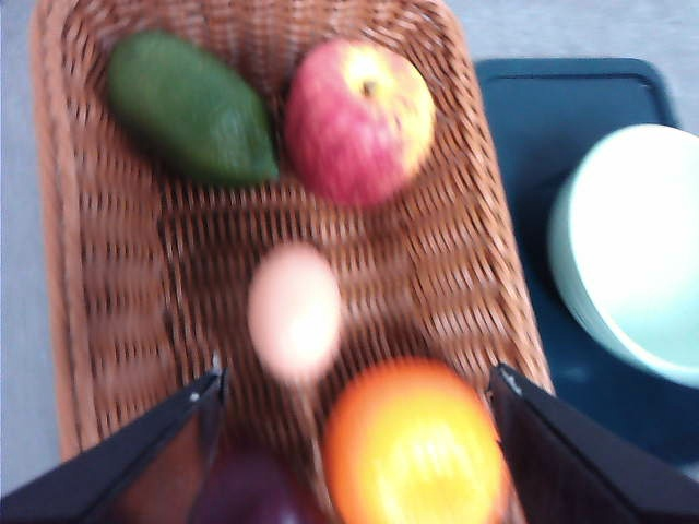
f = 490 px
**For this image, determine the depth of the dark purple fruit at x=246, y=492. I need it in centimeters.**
18.1

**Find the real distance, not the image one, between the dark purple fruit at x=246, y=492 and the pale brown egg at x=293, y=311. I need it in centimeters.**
7.2

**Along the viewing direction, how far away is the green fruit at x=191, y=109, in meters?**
0.212

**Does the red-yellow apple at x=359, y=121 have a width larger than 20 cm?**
no

